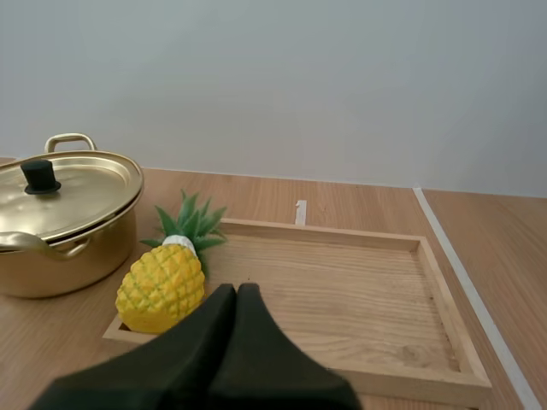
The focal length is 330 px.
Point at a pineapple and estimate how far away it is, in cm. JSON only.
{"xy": [162, 289], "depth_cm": 22.1}
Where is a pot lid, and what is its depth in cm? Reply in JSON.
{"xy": [55, 194], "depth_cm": 29.3}
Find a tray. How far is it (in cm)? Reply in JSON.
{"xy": [361, 299], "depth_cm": 28.9}
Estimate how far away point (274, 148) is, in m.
0.473
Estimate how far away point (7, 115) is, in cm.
49.1
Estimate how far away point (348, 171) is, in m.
0.478
